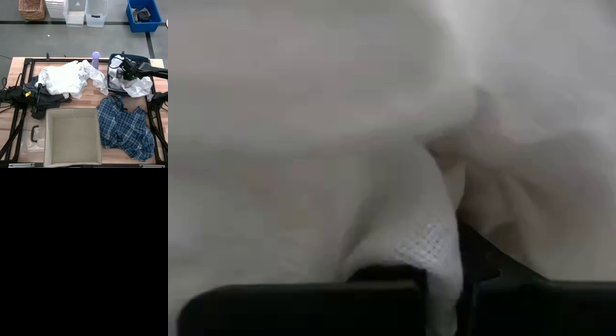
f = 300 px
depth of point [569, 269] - 149mm.
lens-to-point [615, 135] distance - 154mm.
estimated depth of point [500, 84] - 163mm.
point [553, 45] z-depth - 163mm.
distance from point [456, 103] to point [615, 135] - 86mm.
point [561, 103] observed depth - 155mm.
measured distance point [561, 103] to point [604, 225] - 67mm.
